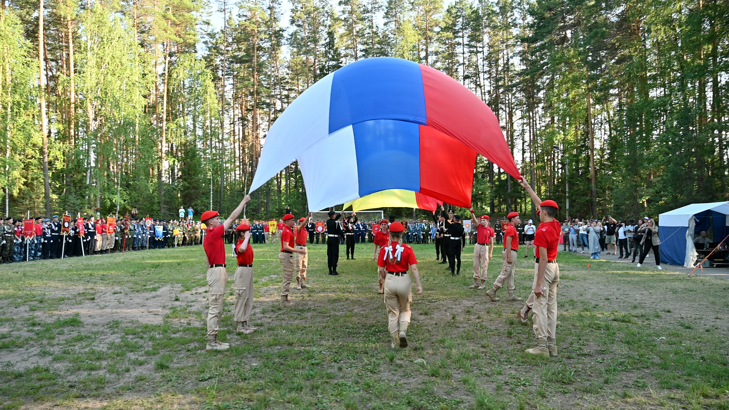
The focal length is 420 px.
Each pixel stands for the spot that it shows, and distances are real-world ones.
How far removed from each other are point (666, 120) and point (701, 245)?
9902mm

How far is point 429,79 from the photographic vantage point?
733 cm

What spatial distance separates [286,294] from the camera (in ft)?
28.8

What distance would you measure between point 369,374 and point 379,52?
34.2 m

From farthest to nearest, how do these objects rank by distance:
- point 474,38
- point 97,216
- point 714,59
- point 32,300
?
1. point 474,38
2. point 97,216
3. point 714,59
4. point 32,300

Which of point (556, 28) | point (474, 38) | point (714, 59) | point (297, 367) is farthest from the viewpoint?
point (474, 38)

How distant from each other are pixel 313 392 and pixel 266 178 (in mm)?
3734

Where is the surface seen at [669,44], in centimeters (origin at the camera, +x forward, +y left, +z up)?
(2323, -1673, 881)

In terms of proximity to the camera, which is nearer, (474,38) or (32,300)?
(32,300)

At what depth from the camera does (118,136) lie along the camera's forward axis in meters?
28.6

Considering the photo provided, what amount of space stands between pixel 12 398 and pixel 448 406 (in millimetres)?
4159

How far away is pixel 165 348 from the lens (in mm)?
5715

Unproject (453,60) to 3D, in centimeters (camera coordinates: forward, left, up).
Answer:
(3872, -813, 1322)

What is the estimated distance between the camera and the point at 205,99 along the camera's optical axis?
38.6 meters

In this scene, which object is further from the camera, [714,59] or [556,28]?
[556,28]

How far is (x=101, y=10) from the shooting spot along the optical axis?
27234 millimetres

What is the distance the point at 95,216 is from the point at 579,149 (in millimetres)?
36371

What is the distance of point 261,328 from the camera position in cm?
676

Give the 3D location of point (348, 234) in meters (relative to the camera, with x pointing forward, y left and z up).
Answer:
(18.56, 0.69, -1.30)

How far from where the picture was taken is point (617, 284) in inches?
440

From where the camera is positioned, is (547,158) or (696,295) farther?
(547,158)

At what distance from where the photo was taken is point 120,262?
16.7 m

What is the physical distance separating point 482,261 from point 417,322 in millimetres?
3895
